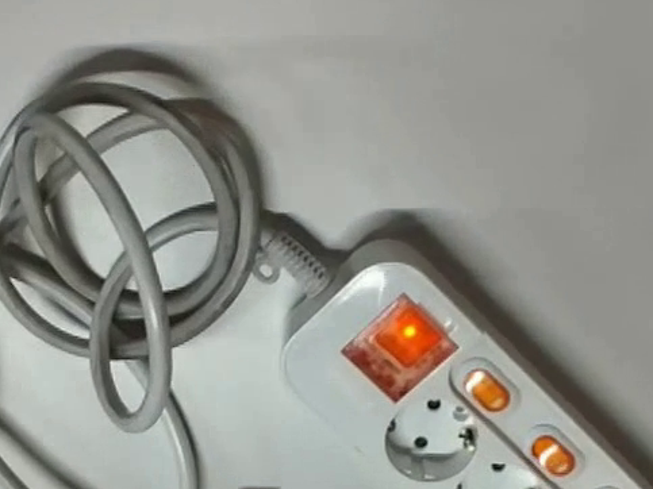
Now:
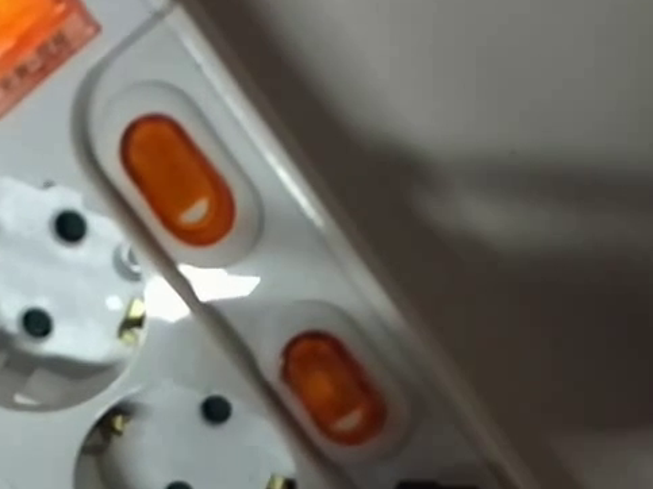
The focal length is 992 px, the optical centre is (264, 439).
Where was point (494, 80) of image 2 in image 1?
[598, 313]
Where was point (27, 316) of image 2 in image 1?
[417, 441]
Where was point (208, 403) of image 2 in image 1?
[497, 465]
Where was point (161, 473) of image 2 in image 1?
out of view
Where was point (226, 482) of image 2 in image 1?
out of view
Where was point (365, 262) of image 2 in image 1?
[561, 407]
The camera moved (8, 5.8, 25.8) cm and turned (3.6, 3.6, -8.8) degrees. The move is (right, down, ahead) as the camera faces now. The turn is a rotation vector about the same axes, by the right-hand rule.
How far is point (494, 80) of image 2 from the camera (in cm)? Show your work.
Match in image 1: (598, 313)
Lens distortion: small
With the camera's turn undone = (598, 313) rotated by (-3.6, -3.6, 8.8) degrees = (539, 424)
Parallax in y = 424 - 80 = 344 px
Pixels from centre = 424 - 439 = -15 px
Depth = (focal length * move down - pixels from centre * move ahead) / parallax = (992 * 5.8 - (-15) * 25.8) / 344 = (5753.6 - (-387)) / 344 = 6140.6 / 344 = 17.9 cm
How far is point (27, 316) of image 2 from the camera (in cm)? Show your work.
Match in image 1: (417, 441)
Lens distortion: small
With the camera's turn undone = (417, 441) rotated by (-3.6, -3.6, 8.8) degrees = (347, 521)
Parallax in x = 347 - 27 = 320 px
Pixels from centre = 347 - 264 = 83 px
Depth = (focal length * move right - pixels from centre * move ahead) / parallax = (992 * 8 - 83 * 25.8) / 320 = (7936 - 2141.4) / 320 = 5794.6 / 320 = 18.1 cm
